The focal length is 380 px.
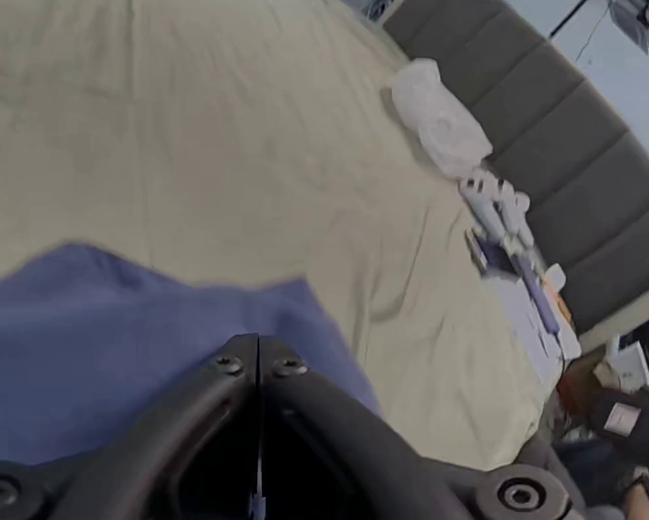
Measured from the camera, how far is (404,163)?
1.722 feet

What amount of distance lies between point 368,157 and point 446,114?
25.7cm

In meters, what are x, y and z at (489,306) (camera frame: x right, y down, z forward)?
(0.213, 0.068, 0.468)

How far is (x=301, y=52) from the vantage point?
20.28 inches

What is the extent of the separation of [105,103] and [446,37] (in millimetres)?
1040

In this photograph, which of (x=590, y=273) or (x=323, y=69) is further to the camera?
(x=590, y=273)

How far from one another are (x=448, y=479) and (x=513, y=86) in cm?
100.2

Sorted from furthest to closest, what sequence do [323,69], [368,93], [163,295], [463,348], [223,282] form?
[368,93], [323,69], [463,348], [223,282], [163,295]

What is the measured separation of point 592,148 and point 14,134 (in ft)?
3.208

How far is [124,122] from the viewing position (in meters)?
0.224

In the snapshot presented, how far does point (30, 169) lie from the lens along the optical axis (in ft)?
0.527

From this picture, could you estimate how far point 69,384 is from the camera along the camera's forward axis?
4.91 inches

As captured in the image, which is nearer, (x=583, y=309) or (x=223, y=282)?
(x=223, y=282)

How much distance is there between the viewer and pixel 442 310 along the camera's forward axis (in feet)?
1.249

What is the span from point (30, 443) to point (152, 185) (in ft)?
0.549

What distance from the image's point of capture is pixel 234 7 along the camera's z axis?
45.7cm

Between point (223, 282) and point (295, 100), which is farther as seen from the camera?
point (295, 100)

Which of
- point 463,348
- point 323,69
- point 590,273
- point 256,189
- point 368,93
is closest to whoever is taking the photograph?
point 256,189

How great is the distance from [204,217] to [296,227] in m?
0.080

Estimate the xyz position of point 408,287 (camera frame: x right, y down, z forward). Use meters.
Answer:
(0.081, 0.028, 0.360)

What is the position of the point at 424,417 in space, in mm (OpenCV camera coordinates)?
(81, 126, 282)

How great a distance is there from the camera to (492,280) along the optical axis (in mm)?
519

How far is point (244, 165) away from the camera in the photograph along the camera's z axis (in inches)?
11.42
